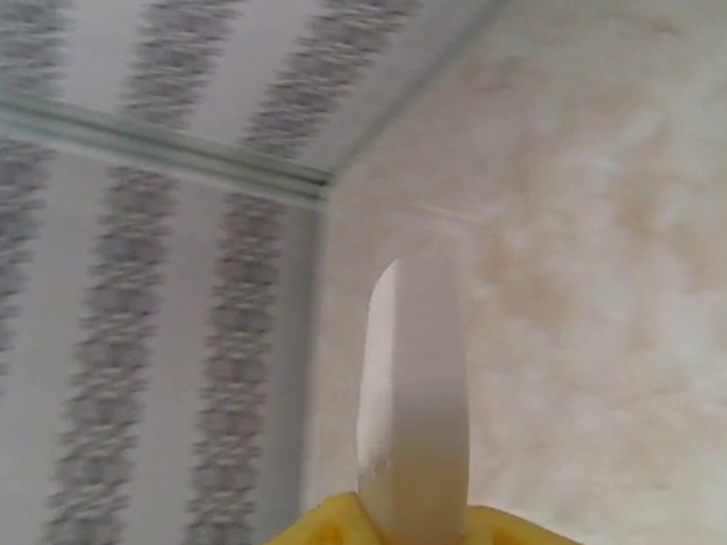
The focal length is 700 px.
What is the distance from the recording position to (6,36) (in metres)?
0.687

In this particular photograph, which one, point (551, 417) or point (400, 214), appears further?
point (400, 214)

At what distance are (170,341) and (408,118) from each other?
14.31 inches

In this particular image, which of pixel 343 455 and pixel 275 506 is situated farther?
pixel 275 506

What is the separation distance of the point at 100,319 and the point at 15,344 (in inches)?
3.32

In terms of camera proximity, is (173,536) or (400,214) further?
(173,536)

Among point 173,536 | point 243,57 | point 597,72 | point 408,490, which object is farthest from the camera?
point 173,536

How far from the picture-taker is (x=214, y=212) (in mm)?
858

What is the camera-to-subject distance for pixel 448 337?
3.63 inches

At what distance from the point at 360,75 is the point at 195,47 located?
0.527 ft

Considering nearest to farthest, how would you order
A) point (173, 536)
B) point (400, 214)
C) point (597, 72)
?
point (597, 72)
point (400, 214)
point (173, 536)

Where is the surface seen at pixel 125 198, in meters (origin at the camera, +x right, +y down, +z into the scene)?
(-0.270, -0.084, 0.818)

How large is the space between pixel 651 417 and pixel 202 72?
56.1 cm

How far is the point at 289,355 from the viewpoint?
84.7 cm

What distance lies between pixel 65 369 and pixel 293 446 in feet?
0.851

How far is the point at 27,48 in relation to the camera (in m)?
0.702

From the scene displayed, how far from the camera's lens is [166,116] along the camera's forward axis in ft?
2.630

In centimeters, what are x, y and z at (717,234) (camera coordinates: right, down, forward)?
(16.4, -1.8, 31.5)

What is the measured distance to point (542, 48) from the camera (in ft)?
1.565

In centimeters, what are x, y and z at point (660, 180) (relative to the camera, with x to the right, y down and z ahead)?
(15.4, -4.8, 35.4)

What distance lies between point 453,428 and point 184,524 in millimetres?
734

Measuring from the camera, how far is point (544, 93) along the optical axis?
0.465m

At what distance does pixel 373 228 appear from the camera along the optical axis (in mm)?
696
